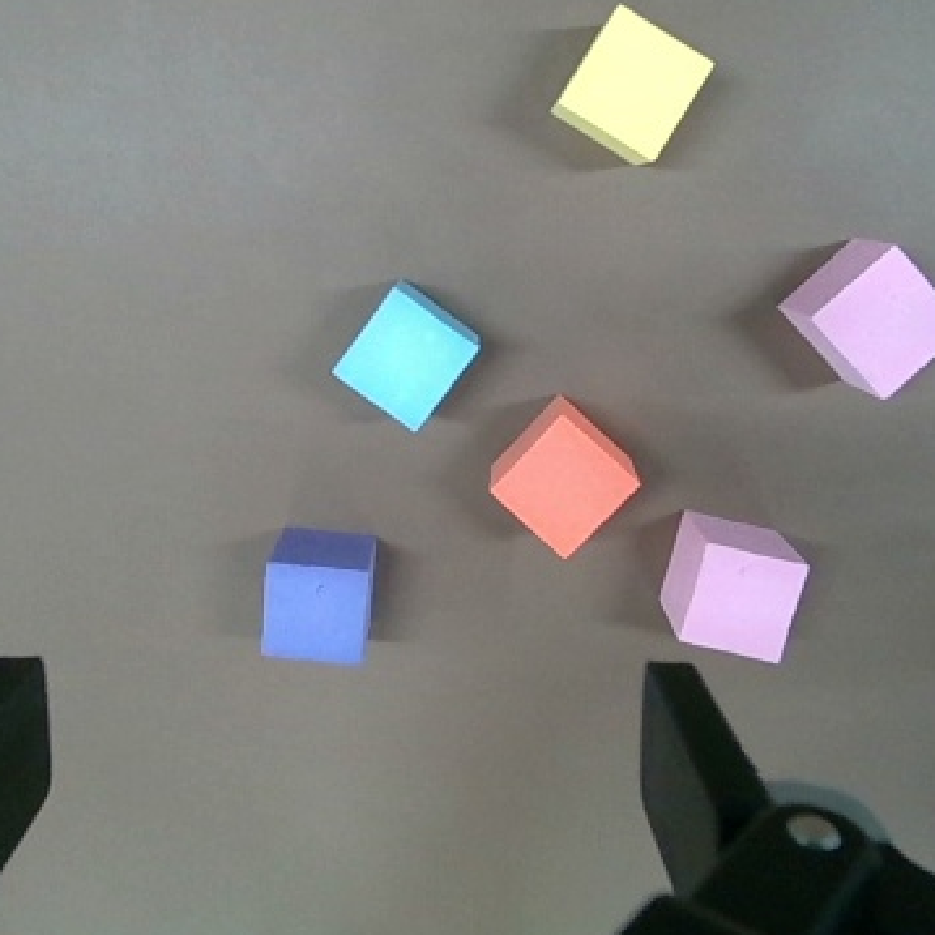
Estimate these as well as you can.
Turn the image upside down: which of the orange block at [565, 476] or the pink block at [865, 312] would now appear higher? the orange block
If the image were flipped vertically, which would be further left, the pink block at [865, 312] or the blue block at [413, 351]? the blue block
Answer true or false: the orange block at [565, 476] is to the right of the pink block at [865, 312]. false
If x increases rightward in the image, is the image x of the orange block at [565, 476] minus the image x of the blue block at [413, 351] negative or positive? positive
